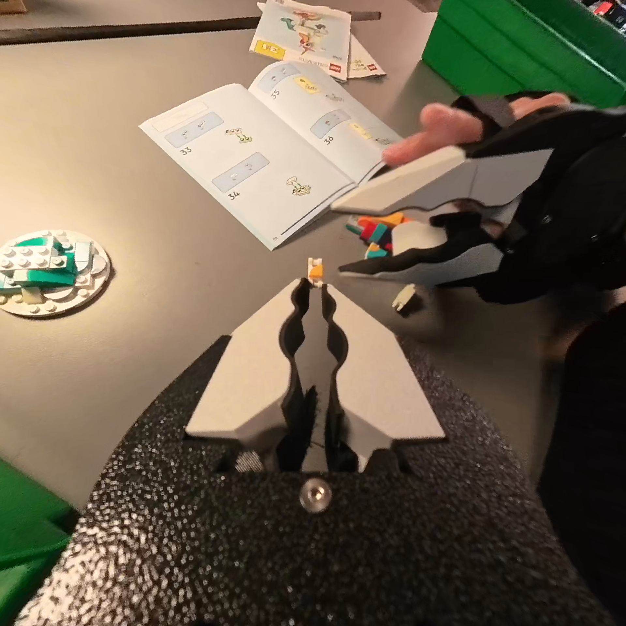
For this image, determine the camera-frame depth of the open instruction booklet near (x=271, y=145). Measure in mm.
That's 255 mm.
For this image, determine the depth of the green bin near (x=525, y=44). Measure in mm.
That's 331 mm.
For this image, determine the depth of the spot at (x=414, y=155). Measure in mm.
That's 143 mm.
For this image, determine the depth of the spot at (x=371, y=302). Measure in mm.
That's 222 mm.
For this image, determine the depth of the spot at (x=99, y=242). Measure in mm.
That's 188 mm.
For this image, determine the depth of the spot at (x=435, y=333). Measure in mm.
That's 225 mm.
